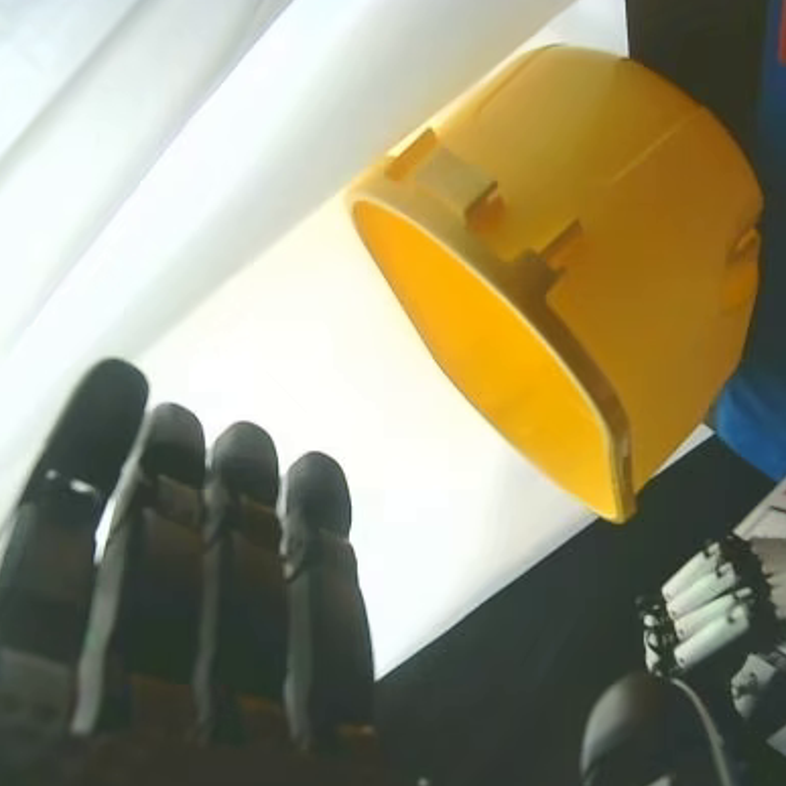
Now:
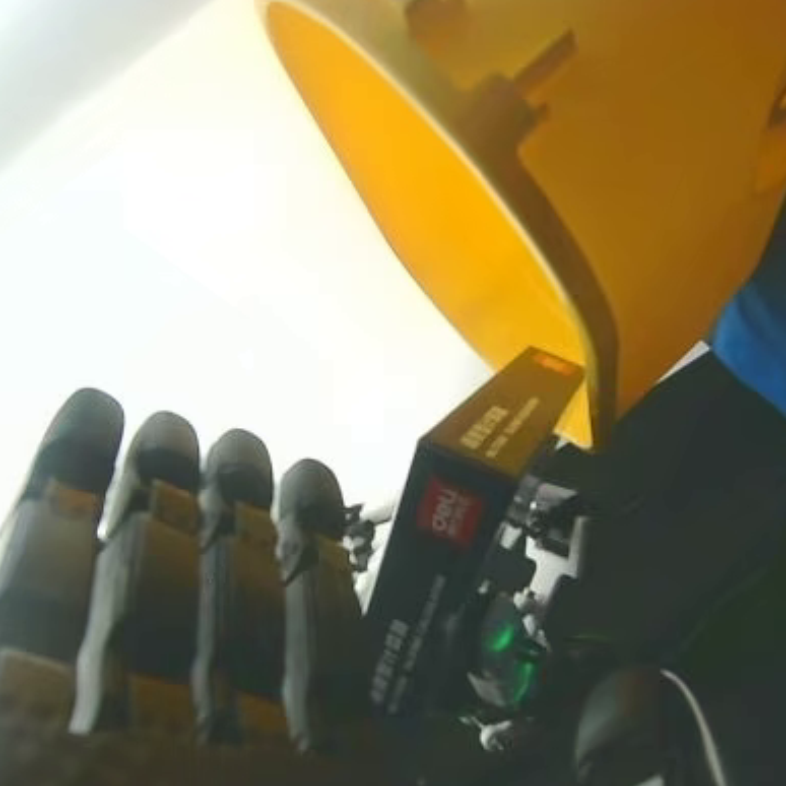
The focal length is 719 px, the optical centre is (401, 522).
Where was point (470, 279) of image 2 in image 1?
[505, 388]
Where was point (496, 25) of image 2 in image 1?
[526, 217]
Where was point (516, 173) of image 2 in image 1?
[547, 314]
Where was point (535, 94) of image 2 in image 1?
[555, 260]
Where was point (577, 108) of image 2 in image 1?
[586, 267]
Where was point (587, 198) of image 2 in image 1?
[598, 326]
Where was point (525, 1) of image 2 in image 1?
[544, 199]
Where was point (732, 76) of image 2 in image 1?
[695, 234]
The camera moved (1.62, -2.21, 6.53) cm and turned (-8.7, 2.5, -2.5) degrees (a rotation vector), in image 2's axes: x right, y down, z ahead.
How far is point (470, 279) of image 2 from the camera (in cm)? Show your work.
Same point in image 1: (505, 388)
Lens distortion: small
Without the rotation = (505, 388) rotated by (8.7, -2.5, 2.5) degrees = (485, 276)
Shift in x = 485 − 470 = 15 px
Pixels from centre = 485 − 401 = 84 px
Depth = (focal length × move right − pixels from centre × move ahead) / shift = (719 × 1.62 − 84 × 6.53) / 15 = (1164.78 − 548.52) / 15 = 616.26 / 15 = 41.1 cm
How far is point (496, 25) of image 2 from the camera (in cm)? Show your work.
Same point in image 1: (526, 217)
Lens distortion: too large to triangulate
Depth by eye ≈ 16.6 cm
